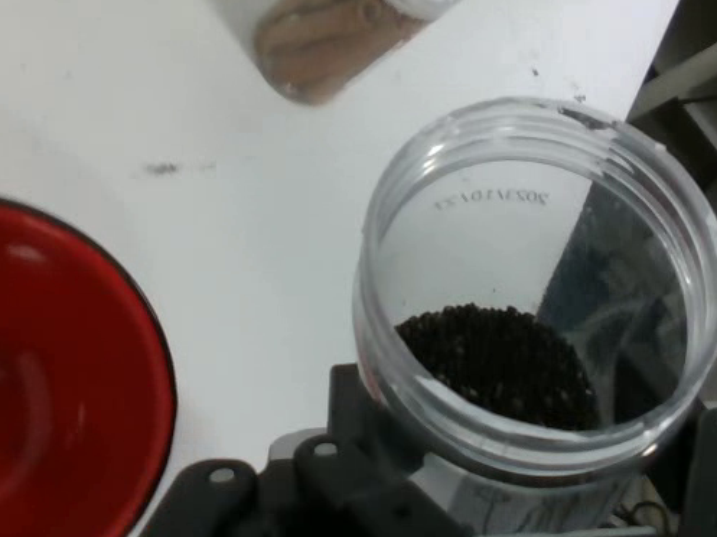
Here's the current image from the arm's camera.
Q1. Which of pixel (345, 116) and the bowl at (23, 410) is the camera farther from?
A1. Pixel (345, 116).

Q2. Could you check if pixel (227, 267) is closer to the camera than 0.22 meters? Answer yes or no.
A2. No.

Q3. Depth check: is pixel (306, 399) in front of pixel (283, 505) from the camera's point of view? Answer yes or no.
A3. No.

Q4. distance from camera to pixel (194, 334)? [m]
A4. About 0.426 meters.

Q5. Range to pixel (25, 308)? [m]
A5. About 0.355 meters.

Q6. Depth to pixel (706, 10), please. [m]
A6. About 1.481 meters.

